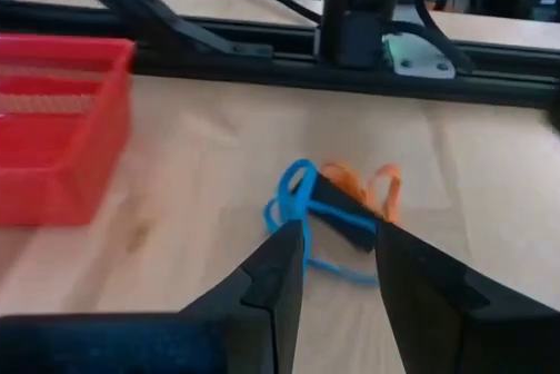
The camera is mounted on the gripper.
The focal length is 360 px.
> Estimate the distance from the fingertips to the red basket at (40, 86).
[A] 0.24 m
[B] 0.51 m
A
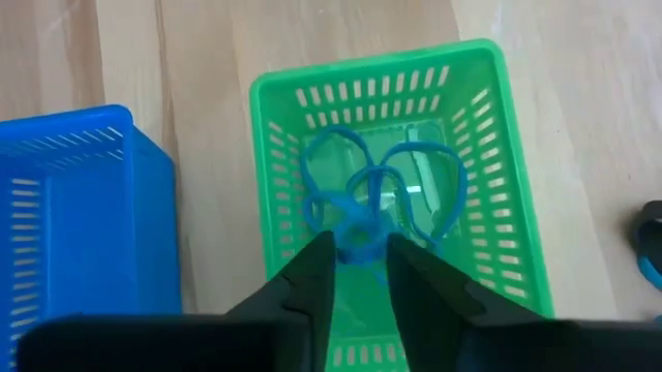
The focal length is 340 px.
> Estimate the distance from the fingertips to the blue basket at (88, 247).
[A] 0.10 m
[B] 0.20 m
B
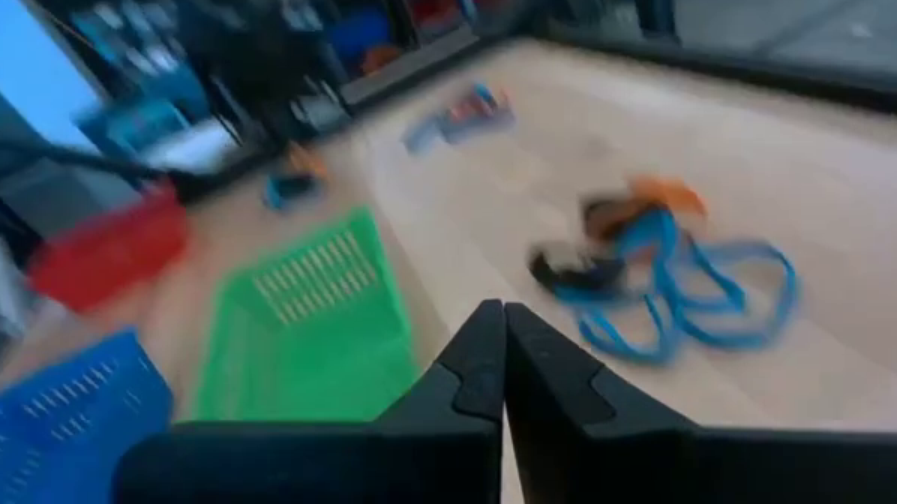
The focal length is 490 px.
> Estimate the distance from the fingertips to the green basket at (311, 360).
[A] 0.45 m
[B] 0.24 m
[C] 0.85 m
B
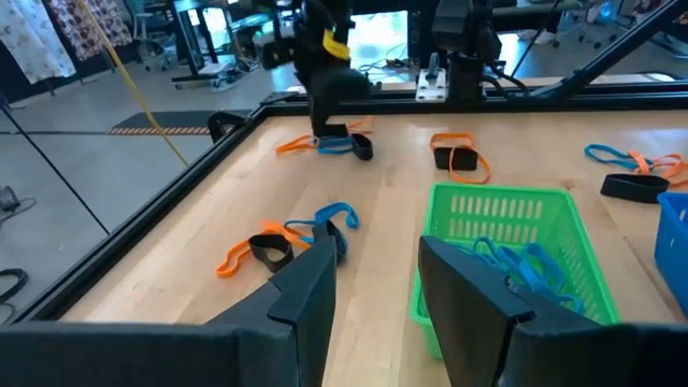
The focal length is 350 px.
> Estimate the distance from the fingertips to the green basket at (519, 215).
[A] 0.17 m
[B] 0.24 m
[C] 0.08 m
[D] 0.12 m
B
